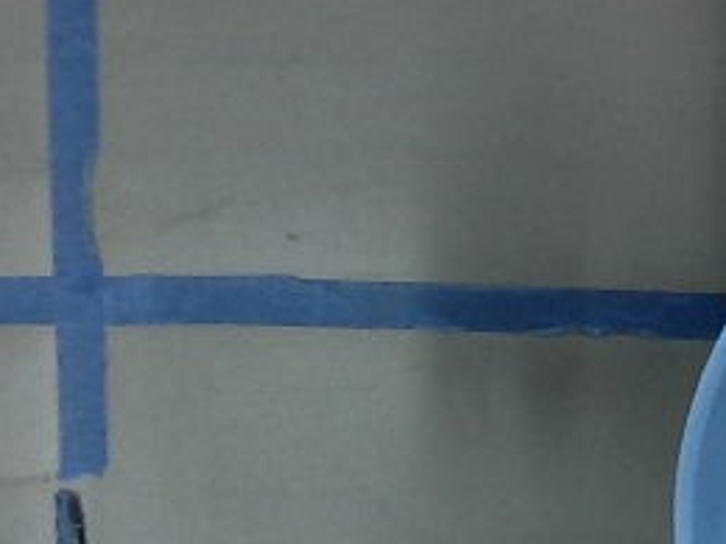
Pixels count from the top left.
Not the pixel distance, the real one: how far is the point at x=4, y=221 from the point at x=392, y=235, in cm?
Around 7.0 centimeters, point to point.
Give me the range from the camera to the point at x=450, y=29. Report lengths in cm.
The depth is 23.6 centimeters.
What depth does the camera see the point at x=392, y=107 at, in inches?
I'd estimate 9.4 inches.
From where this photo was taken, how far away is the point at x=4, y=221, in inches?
I'd estimate 9.8 inches.
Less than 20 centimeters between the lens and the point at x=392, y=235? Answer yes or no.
No.
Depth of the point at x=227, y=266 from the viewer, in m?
Roughly 0.245 meters from the viewpoint.
